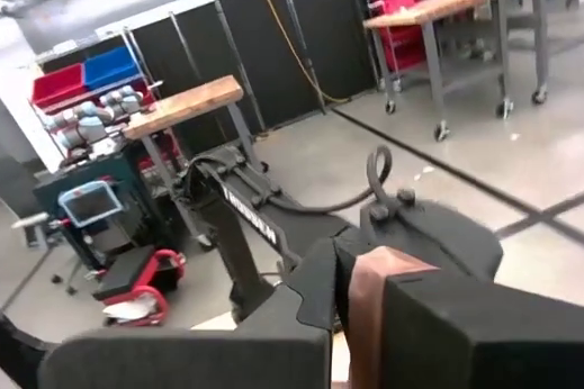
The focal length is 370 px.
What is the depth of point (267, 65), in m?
4.650
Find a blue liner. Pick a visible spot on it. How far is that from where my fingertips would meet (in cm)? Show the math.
Where the fingertips would meet: pixel (333, 251), depth ~ 10.9 cm
Blue liner: pixel (109, 68), depth ~ 389.1 cm
Ahead = object depth - fingertip depth = 389.1 - 10.9 = 378.2 cm
Right of the fingertips ~ -203.3 cm
Down from the fingertips ~ -132.6 cm
Straight-line distance = sqrt(ahead**2 + right**2 + down**2) = sqrt(378.2**2 + (-203.3)**2 + (-132.6)**2) = 449.4 cm
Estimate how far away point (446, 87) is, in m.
3.100
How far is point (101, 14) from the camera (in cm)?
421.2
